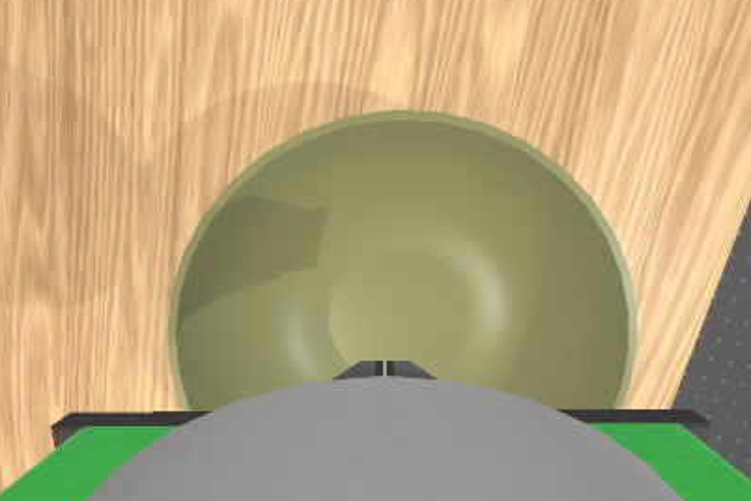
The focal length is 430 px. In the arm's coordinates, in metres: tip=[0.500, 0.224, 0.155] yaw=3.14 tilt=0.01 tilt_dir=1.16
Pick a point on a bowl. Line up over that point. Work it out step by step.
Bowl: at (404, 268)
Going straight down, the gripper lands at: (385, 299)
Offset right in the picture ≈ 0.009 m
Offset up in the picture ≈ 0.015 m
Picture right, in the arm's axes = (cos(yaw), sin(yaw)) = (cos(3.14), sin(3.14)) = (-1.000, 0.002)
Picture up, in the arm's axes = (-sin(yaw), cos(yaw)) = (-0.002, -1.000)
Move = offset right * picture right + offset up * picture up = 0.009 * (-1.000, 0.002) + 0.015 * (-0.002, -1.000) = (-0.009, -0.015) m
Goal = tip + move = (0.500, 0.224) + (-0.009, -0.015) = (0.491, 0.209) m
Distance to move = sqrt((-0.009)^2 + (-0.015)^2) = 0.017 m
Lined up before the move (within 0.02 m)? 0.017 < 0.02, so yes
